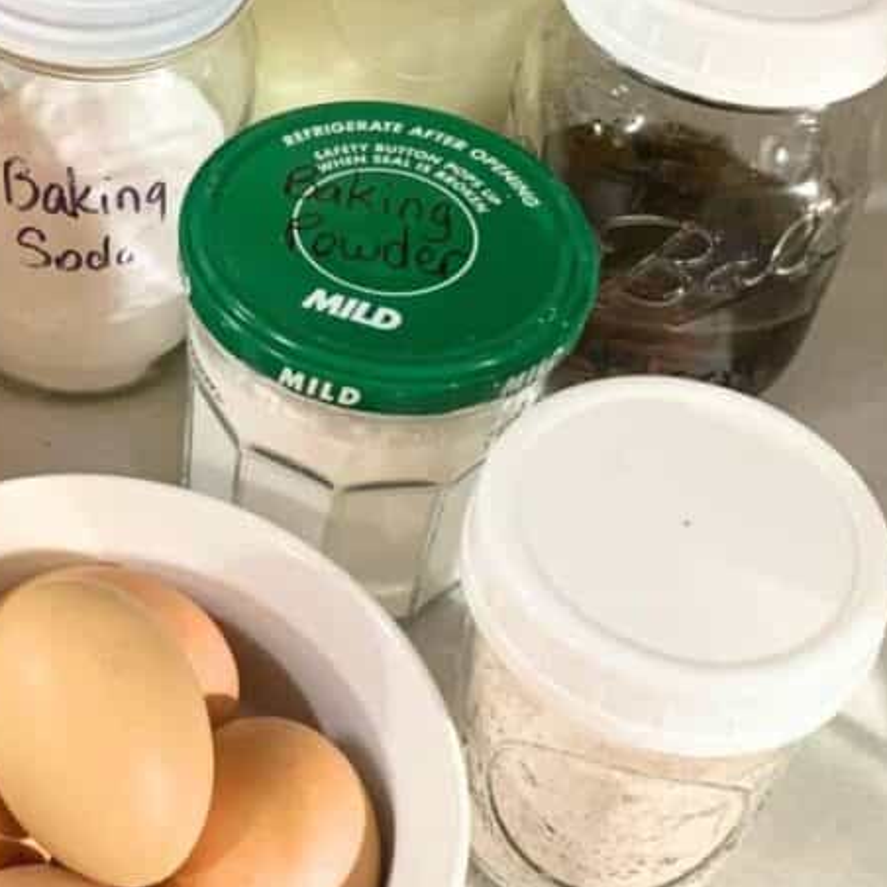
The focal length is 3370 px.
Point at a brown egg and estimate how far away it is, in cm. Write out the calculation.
Pixel: (93, 730)
Endpoints: (34, 581), (154, 882)
Size in the image = sqrt((154 - 34)^2 + (882 - 581)^2) = 324 px
Physical size ≈ 5.4 cm
Depth = focal length * physical size / size in the image = 3370 * 5.4 / 324 = 56.2 cm
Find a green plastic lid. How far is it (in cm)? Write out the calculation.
Pixel: (387, 260)
Endpoints: (183, 222), (591, 291)
Size in the image = sqrt((591 - 183)^2 + (291 - 222)^2) = 414 px
Physical size ≈ 7.4 cm
Depth = focal length * physical size / size in the image = 3370 * 7.4 / 414 = 60.2 cm
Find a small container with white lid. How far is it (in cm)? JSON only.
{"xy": [79, 89], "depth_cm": 65.3}
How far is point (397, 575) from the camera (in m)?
0.65
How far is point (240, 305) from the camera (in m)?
0.59
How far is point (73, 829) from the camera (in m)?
0.55
